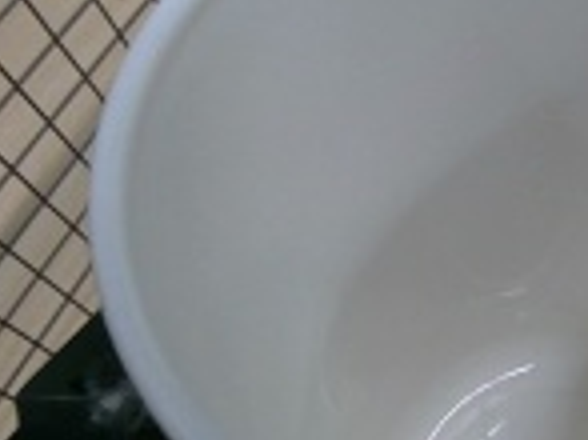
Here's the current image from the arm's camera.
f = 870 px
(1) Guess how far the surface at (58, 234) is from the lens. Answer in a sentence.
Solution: As far as I can tell, the surface at (58, 234) is 29.9 cm from the camera.
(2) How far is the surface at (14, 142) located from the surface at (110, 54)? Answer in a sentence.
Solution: The vector from the surface at (14, 142) to the surface at (110, 54) has a length of 4.5 cm.
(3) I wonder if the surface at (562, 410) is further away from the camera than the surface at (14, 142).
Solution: no
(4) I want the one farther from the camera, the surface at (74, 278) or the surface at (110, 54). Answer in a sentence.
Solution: When the surface at (74, 278) and the surface at (110, 54) are compared by camera distance, the farther is the surface at (110, 54).
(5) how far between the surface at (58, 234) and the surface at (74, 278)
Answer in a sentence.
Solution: The surface at (58, 234) and the surface at (74, 278) sit about 1.8 cm from each other.
